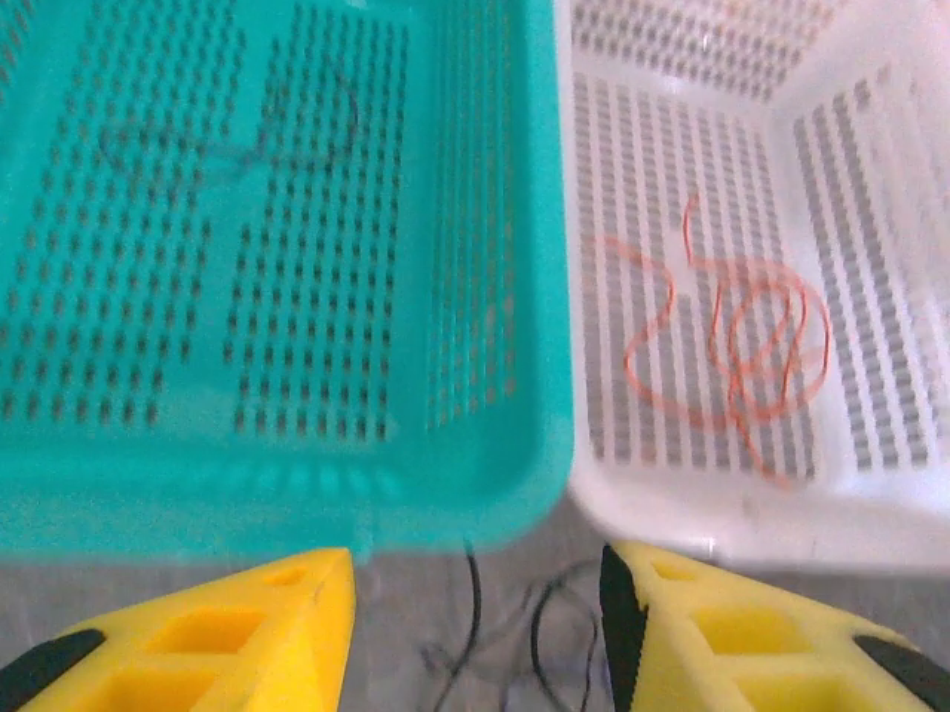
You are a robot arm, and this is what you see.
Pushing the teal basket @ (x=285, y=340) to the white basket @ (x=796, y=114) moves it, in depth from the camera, farther
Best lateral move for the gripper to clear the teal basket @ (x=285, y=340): right.
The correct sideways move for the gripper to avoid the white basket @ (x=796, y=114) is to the left.
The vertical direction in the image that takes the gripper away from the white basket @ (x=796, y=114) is down.
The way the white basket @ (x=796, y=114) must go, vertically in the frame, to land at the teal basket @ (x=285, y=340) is down.
